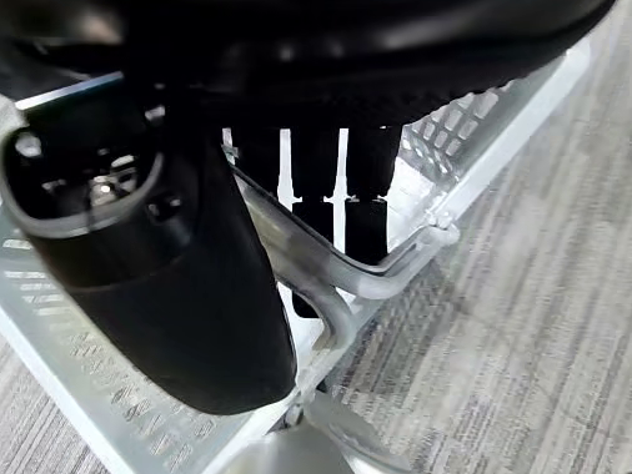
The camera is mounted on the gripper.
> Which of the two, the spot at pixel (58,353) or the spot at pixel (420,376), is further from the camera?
the spot at pixel (420,376)
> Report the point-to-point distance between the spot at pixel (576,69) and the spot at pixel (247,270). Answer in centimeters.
25.0cm
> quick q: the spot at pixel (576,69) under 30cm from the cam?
yes
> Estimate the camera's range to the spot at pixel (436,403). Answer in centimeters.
55.3cm
